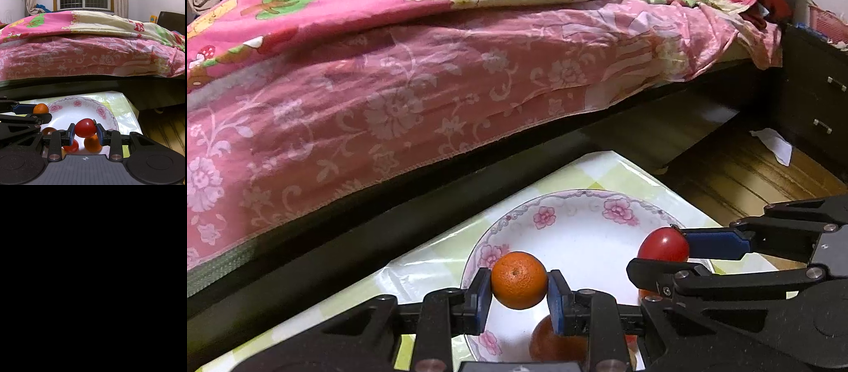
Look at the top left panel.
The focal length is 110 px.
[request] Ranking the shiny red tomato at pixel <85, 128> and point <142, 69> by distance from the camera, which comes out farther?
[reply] point <142, 69>
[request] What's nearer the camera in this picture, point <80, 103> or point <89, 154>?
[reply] point <89, 154>
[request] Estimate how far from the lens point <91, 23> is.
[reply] 285 mm
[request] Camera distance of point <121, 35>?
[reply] 282 mm
